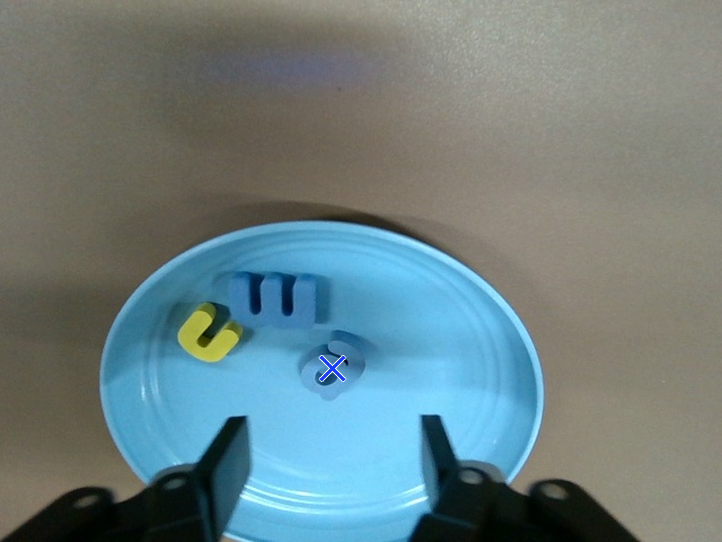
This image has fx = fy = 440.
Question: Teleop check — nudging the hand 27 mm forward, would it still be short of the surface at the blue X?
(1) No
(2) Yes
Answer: 2

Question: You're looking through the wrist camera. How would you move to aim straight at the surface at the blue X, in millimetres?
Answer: 4 mm to the left; 8 mm up

